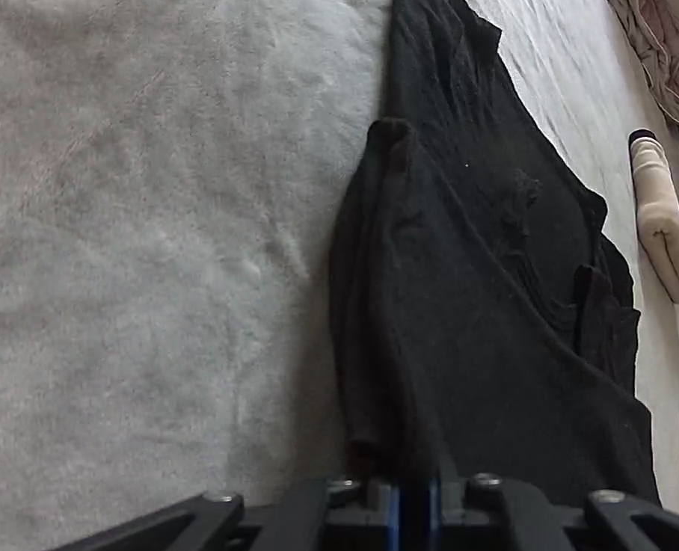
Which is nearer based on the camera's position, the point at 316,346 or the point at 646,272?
the point at 316,346

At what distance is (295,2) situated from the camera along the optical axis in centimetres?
19.9

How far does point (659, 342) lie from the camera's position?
58.6 centimetres

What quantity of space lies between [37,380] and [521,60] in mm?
400

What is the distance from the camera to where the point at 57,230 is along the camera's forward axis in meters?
0.117

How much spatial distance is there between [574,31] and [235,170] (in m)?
0.573

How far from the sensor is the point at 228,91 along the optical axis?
0.165 m

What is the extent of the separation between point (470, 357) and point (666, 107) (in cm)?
114.6

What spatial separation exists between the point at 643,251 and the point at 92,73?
2.095 feet

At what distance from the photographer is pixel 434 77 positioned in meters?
0.257

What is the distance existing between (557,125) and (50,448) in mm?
429

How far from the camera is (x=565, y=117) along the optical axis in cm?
45.4

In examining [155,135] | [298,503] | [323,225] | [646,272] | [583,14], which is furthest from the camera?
[583,14]

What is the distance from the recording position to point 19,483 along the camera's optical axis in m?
0.096

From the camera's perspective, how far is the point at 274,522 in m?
0.083

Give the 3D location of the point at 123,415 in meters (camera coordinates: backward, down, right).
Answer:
(-0.119, 0.031, -0.050)

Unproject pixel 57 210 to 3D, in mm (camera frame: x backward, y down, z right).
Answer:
(-118, -16, -65)

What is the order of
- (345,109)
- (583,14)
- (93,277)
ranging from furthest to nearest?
(583,14) → (345,109) → (93,277)

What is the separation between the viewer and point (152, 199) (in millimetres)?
139

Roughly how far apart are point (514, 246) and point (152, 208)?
7.83 inches

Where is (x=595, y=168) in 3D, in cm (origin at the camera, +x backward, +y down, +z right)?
(-49.3, -10.7, 24.3)

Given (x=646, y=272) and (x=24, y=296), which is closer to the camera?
(x=24, y=296)

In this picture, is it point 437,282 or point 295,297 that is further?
point 437,282
